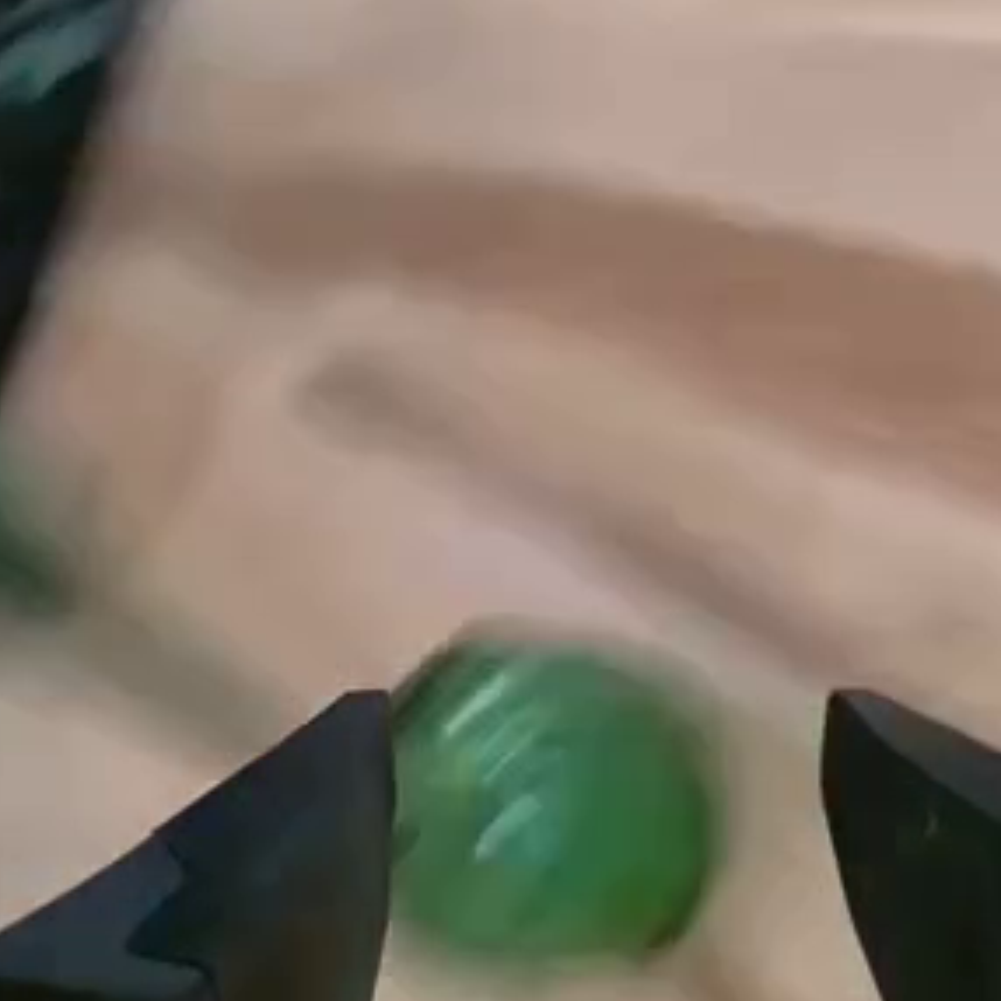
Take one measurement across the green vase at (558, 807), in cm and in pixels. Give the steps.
Physical size ~ 6.2 cm
Endpoints: (558, 642), (558, 960)
Size in pixels = 960 - 642 = 318 px
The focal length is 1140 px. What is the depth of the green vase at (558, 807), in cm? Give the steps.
Distance from the camera = focal length * physical size / size in pixels = 1140 * 6.2 / 318 = 22.2 cm
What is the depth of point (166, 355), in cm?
44.7
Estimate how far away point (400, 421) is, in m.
0.340
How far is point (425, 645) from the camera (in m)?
0.311
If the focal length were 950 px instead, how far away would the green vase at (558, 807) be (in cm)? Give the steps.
Distance from the camera = focal length * physical size / size in pixels = 950 * 6.2 / 318 = 18.5 cm
